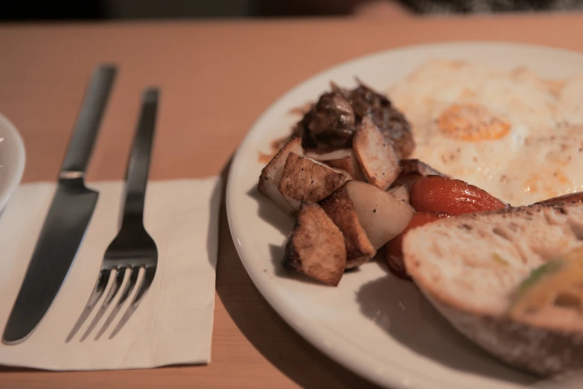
distance from camera to the shredded meat (inches)	15.0
depth reading for the metal fork (inches)	14.4
range the egg yolk seen at [471, 123] to the browned potato chunk seen at [316, 246] (inches)	5.8
estimated 3D distance, the metal fork seen at [127, 236] to the fork handle seen at [141, 159] (inches)	2.6
